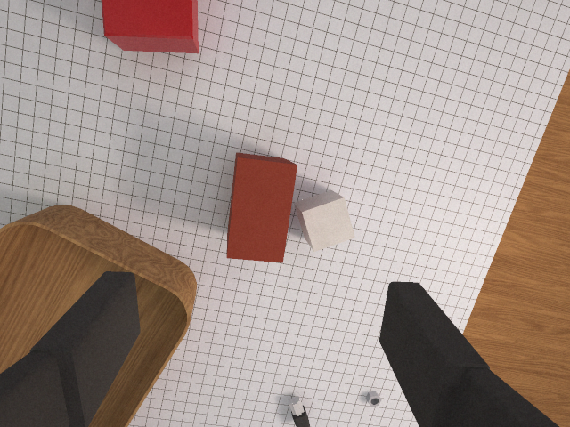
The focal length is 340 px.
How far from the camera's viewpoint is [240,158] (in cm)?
22.3

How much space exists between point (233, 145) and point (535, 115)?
269 millimetres

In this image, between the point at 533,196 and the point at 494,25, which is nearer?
the point at 494,25

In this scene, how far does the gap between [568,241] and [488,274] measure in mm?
269

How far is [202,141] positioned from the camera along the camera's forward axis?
10.75 inches

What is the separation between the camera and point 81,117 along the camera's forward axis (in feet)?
0.832

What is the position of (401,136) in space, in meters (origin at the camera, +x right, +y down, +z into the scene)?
(0.100, -0.067, 0.300)

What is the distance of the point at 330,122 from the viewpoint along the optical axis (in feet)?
0.940

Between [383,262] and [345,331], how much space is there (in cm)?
7.9

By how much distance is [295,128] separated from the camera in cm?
28.3

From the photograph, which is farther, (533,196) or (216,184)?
(533,196)

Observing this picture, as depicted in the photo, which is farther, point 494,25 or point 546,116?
point 546,116

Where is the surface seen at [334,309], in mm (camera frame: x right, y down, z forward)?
(47, 93, 330)

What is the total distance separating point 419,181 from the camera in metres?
0.312

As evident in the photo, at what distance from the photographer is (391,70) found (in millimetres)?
285

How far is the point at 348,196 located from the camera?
1.000 feet

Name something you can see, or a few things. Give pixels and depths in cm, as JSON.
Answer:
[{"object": "bin", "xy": [39, 294], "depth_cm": 27.7}, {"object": "cube", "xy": [324, 220], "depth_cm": 26.9}, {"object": "block", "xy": [260, 207], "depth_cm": 23.3}, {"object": "nut", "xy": [373, 401], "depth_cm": 36.0}, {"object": "plug", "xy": [298, 413], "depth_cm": 33.7}]

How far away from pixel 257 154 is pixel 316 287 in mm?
137
